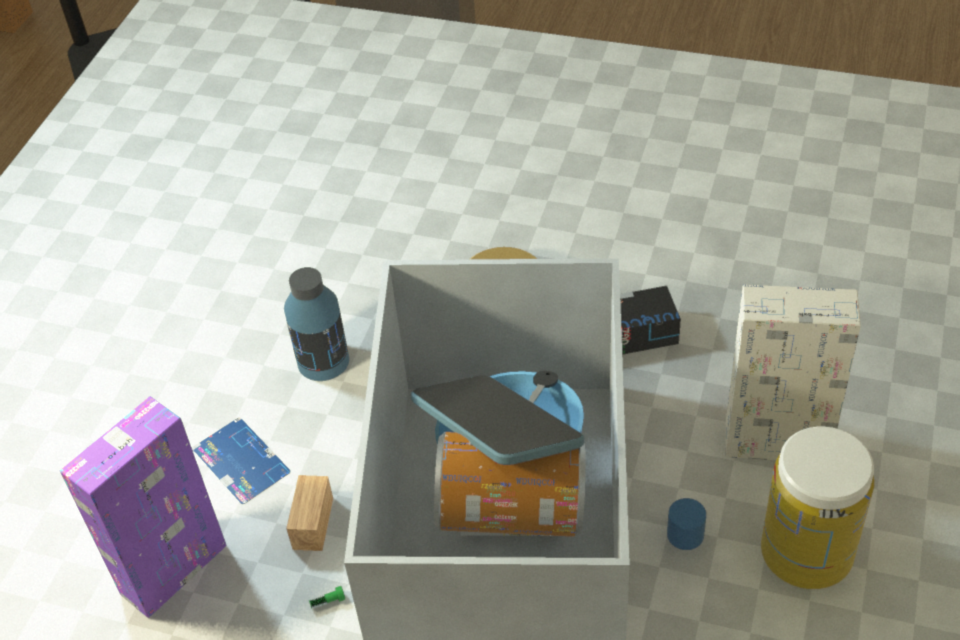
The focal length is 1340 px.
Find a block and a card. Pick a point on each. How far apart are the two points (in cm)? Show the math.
Block: pixel (310, 513), depth ~ 114.3 cm
Card: pixel (241, 460), depth ~ 122.5 cm
Difference in the image plane ~ 8.2 cm
Depth difference = 122.5 - 114.3 = 8.2 cm
Total distance = sqrt(difference in the image plane**2 + depth difference**2) = sqrt(8.2**2 + 8.2**2) = 11.6 cm
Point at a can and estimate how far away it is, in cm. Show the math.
Pixel: (507, 491)
Opposite edges: (435, 480), (584, 487)
Apparent size = sqrt((584 - 435)**2 + (487 - 480)**2) = 149 px
Physical size ~ 10.9 cm
Distance from the camera = focal length * physical size / apparent size = 1340 * 10.9 / 149 = 98.0 cm
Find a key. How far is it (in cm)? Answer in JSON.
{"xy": [543, 383], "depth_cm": 112.3}
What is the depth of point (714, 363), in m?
1.27
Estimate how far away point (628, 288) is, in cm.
134.3
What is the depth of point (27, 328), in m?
1.35
